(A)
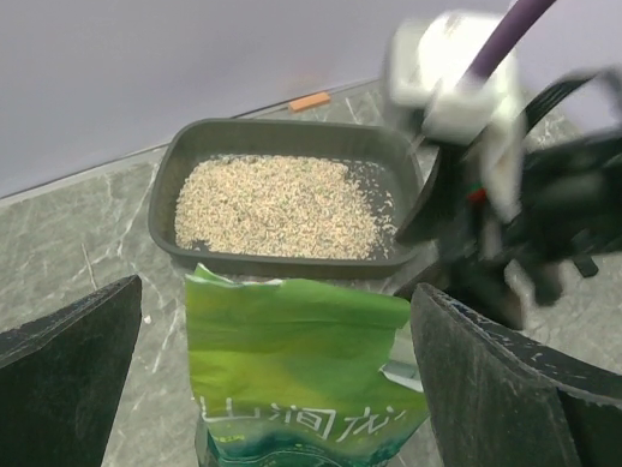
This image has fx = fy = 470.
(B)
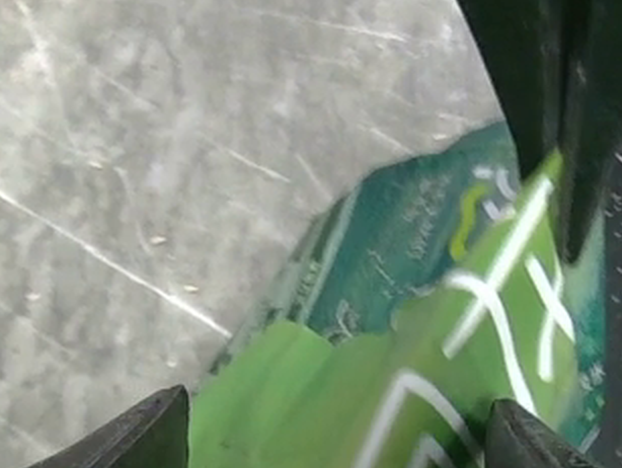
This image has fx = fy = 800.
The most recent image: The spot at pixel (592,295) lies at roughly 19.3 cm from the camera.
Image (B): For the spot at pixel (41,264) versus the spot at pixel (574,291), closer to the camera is the spot at pixel (574,291).
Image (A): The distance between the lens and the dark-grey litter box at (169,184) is 65.7 cm.
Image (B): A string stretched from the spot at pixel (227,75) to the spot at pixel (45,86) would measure 8.4 cm.
